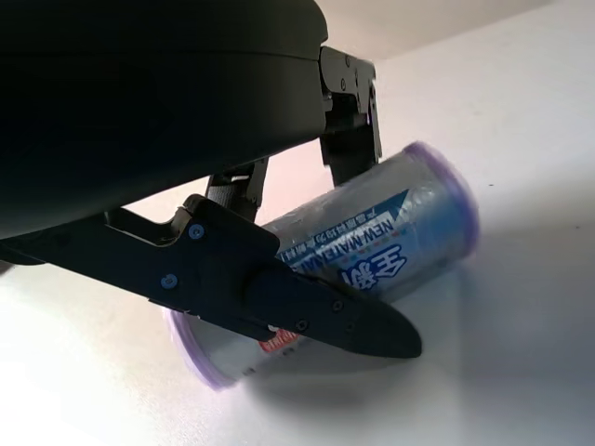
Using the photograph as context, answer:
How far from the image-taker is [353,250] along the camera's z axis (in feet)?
0.403

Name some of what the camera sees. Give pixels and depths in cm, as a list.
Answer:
- roll [372,242]: 12.3 cm

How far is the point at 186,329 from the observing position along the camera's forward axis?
0.124m
